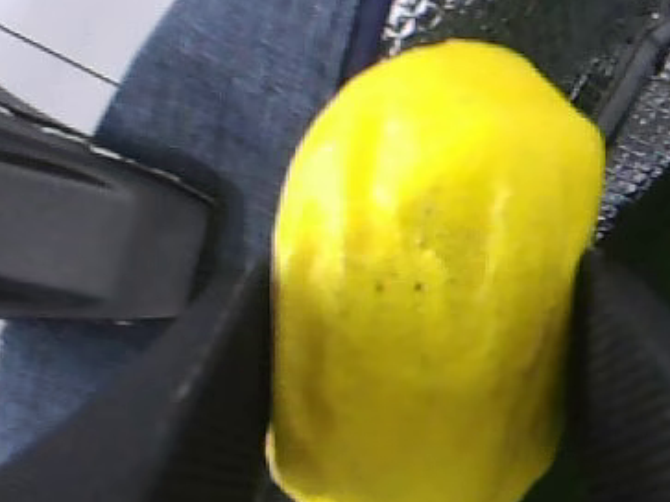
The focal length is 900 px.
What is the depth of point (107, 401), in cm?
8.5
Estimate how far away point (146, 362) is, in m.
0.092
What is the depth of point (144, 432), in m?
0.080
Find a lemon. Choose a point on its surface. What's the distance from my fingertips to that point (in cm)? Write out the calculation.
Where the fingertips would meet: pixel (416, 322), depth ≈ 12.1 cm
Lemon: pixel (430, 298), depth ≈ 10.3 cm
Ahead = object depth - fingertip depth = 10.3 - 12.1 = -1.8 cm
Right of the fingertips ≈ 0.2 cm
Down from the fingertips ≈ -0.7 cm
Total distance = √(ahead² + right² + down²) = √((-1.8)² + 0.2² + (-0.7)²) = 1.9 cm
